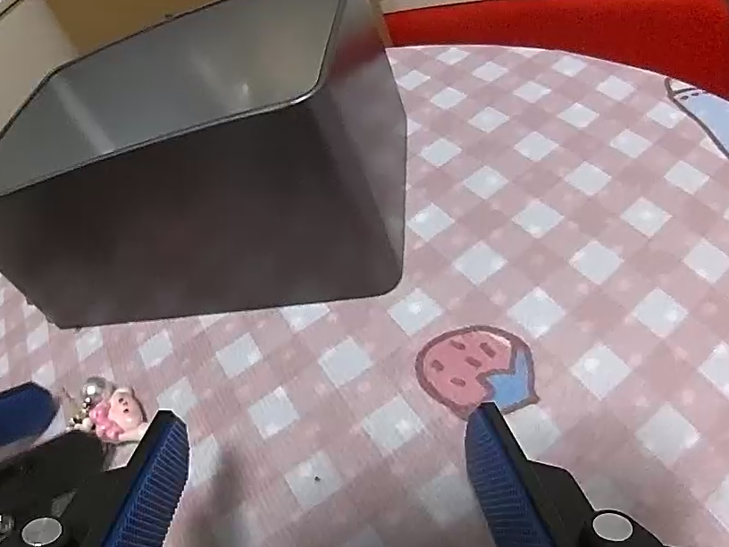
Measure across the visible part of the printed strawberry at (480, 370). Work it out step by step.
Physical size ≈ 3.0 cm
Opposite edges: (417, 380), (533, 362)
Size in the image = sqrt((533 - 417)^2 + (380 - 362)^2) = 117 px
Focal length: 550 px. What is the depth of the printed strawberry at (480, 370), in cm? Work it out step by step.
Depth = focal length * physical size / size in the image = 550 * 3.0 / 117 = 14.1 cm
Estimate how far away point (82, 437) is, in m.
0.147
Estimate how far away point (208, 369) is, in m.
0.167
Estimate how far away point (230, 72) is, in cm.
21.0
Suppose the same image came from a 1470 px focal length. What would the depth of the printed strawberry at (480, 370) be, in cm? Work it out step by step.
Depth = focal length * physical size / size in the image = 1470 * 3.0 / 117 = 37.7 cm
